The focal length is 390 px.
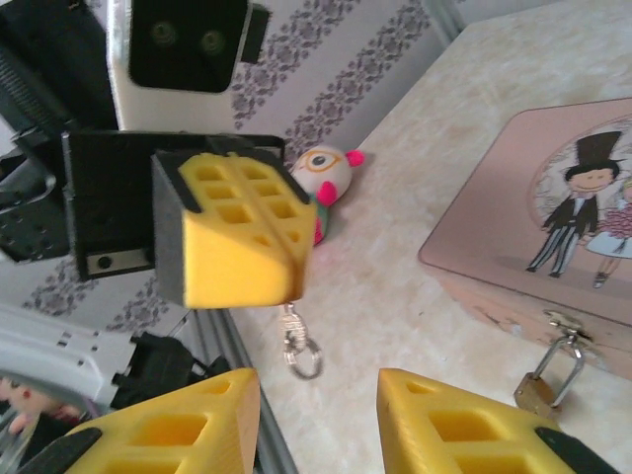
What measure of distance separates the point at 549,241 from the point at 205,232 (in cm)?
22.8

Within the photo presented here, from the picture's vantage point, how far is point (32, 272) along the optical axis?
25.39 inches

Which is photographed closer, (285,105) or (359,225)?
(359,225)

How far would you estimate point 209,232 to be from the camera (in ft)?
0.392

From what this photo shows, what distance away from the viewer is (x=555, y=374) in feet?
0.919

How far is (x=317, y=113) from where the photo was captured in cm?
75.4

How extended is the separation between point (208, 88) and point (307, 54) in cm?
61.9

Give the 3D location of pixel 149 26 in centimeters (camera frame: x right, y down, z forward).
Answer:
(-5.9, -7.6, 13.5)

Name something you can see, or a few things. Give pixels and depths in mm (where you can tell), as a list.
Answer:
- tabletop (395, 266): 465 mm
- ring (304, 358)
- pink box (553, 216): 261 mm
- padlock (541, 387): 261 mm

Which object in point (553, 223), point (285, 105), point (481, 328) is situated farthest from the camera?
point (285, 105)

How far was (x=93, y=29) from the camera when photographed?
0.195 m

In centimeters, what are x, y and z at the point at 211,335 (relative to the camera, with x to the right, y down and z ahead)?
(-17.6, 15.9, 65.5)

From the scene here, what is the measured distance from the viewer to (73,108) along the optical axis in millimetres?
196

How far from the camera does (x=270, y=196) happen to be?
5.68 inches

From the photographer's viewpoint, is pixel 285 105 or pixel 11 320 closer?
pixel 11 320

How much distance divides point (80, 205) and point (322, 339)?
361 mm

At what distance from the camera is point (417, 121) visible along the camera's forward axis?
0.645 metres

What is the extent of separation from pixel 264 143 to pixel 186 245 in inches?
3.63
